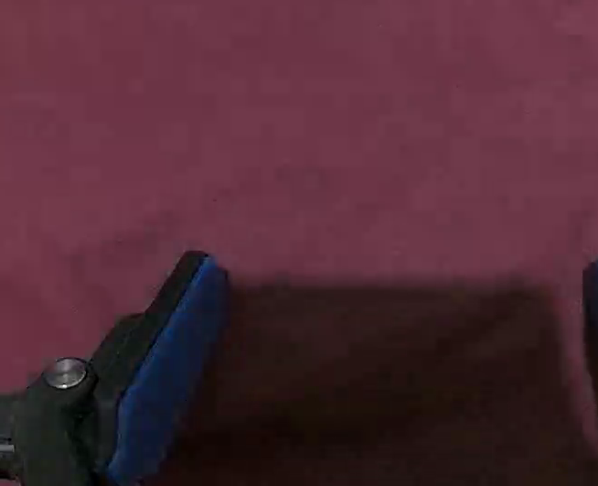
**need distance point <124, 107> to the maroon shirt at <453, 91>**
Straight line: 0.087 metres.

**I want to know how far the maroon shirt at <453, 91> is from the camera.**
It's about 0.135 metres away.

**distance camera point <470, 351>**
It's 0.117 metres away.

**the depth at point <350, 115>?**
Depth: 0.135 metres.

